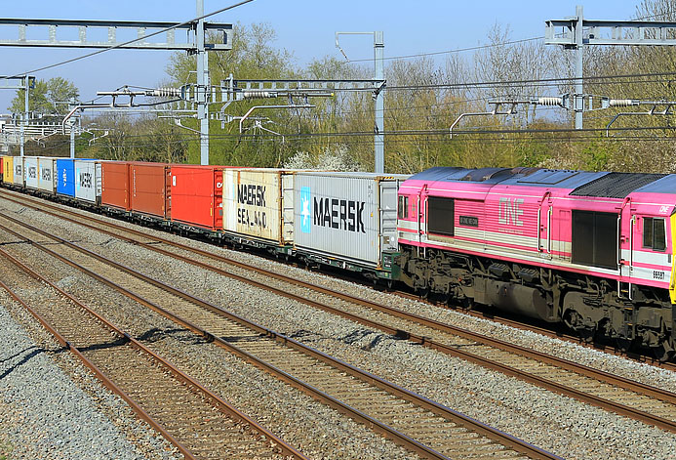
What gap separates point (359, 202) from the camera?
93.0 feet

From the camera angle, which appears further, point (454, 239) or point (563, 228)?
point (454, 239)

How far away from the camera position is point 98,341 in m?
20.9

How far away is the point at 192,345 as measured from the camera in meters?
20.2

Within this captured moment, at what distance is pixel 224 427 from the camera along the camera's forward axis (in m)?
14.4

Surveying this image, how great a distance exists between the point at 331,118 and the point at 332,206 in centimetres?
3579

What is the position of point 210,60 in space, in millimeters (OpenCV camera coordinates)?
(-8890, -11848, 71485)

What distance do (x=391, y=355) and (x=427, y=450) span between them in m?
6.43

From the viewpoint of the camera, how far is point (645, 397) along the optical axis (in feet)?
51.2

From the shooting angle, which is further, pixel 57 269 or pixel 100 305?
pixel 57 269

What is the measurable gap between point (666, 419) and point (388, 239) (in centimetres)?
1395

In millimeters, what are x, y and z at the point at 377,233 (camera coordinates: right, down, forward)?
(1065, 105, 27640)

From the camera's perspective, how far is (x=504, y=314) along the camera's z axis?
79.1 ft

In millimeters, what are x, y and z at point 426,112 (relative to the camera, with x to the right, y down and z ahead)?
(4939, -6506, 56361)

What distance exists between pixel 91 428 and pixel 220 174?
25.1 metres

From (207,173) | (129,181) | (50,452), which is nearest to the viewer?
(50,452)

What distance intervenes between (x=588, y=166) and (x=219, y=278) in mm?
16858

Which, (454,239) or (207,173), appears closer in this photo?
(454,239)

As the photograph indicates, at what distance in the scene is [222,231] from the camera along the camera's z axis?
39.6 m

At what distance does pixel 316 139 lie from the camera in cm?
6272

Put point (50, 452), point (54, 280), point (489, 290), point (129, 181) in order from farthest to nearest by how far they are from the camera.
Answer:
1. point (129, 181)
2. point (54, 280)
3. point (489, 290)
4. point (50, 452)

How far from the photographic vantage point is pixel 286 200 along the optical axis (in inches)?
1307

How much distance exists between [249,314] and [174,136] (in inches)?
2067
